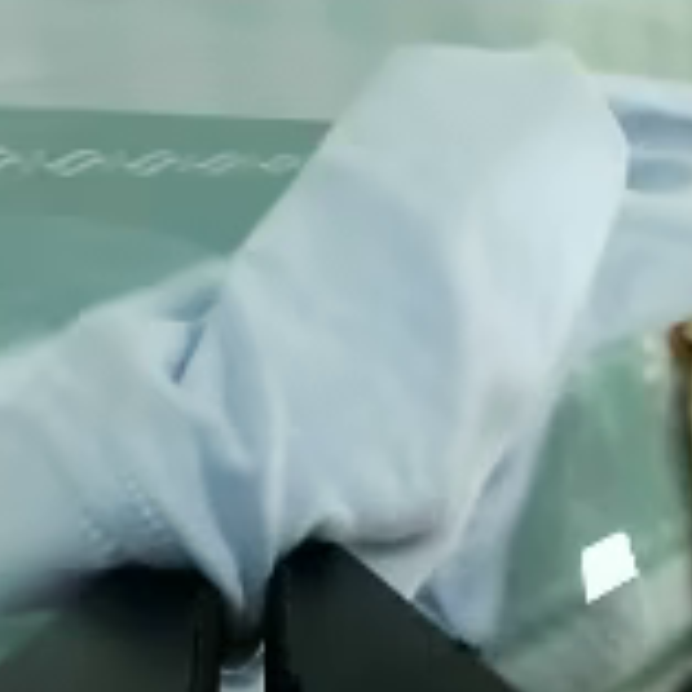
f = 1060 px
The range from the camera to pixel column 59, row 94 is 0.373 metres.
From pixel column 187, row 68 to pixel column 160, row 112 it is 0.026 metres.
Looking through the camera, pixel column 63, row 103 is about 0.374 metres away.
